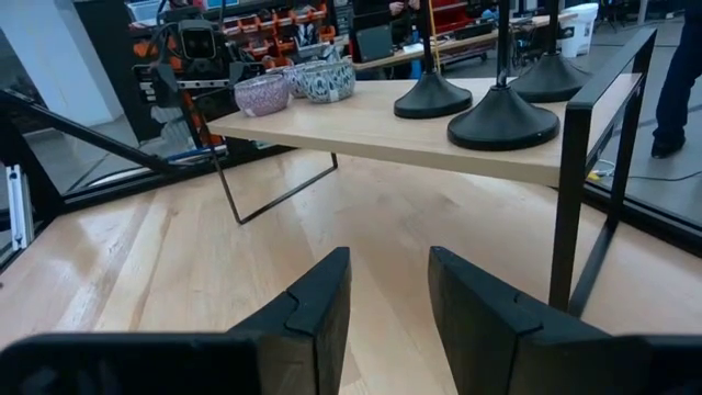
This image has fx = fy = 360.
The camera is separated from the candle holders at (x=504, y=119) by 21.4 cm.
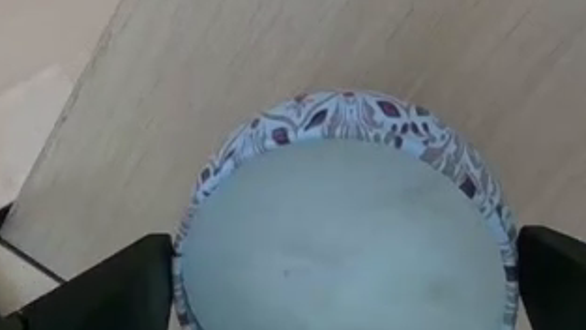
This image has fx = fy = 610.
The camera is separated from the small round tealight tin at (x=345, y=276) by 10.4 cm.
